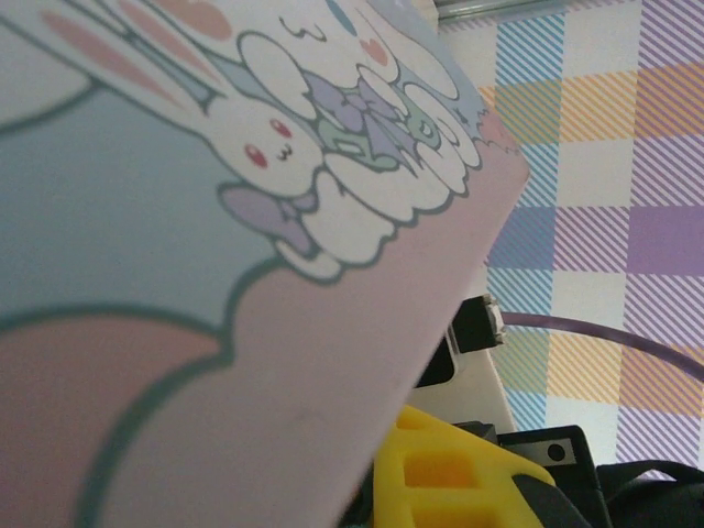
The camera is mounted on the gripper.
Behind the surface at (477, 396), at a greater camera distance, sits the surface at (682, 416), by 35.2 centimeters.
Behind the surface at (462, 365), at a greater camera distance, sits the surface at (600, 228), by 38.7 centimeters.
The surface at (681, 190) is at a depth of 53.9 centimeters.
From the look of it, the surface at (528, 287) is 61.3 centimeters from the camera.
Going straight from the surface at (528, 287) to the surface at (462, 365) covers 47.3 centimeters.
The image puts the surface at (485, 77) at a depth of 63.3 centimeters.
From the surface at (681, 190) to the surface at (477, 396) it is 52.8 centimeters.
